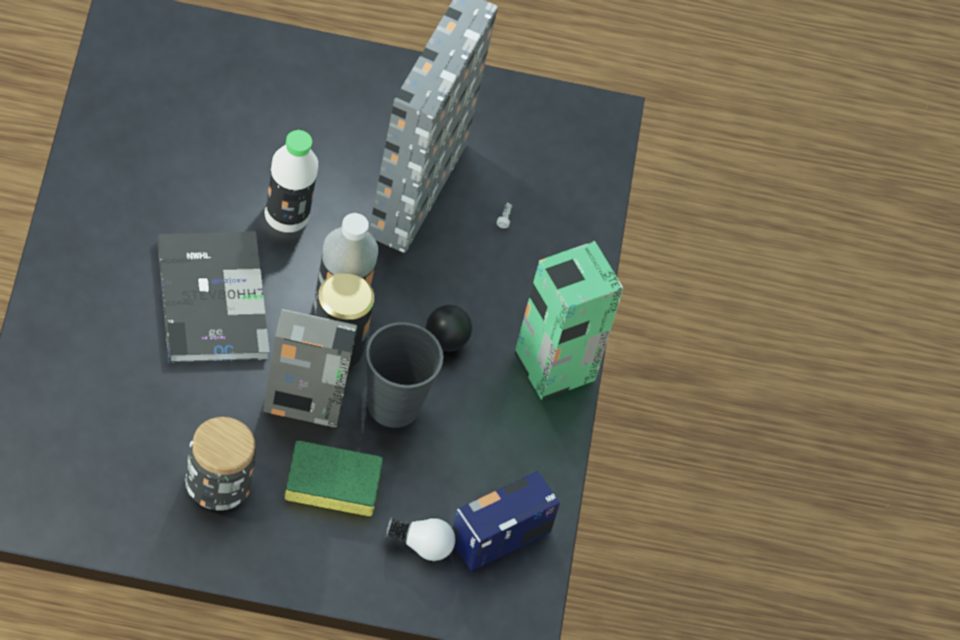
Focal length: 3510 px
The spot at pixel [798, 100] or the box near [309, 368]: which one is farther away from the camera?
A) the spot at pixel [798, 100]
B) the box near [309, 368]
A)
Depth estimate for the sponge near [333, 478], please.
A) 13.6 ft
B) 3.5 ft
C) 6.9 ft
A)
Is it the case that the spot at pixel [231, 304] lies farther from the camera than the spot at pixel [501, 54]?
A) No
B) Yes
A)
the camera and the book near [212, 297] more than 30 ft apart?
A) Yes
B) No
B)
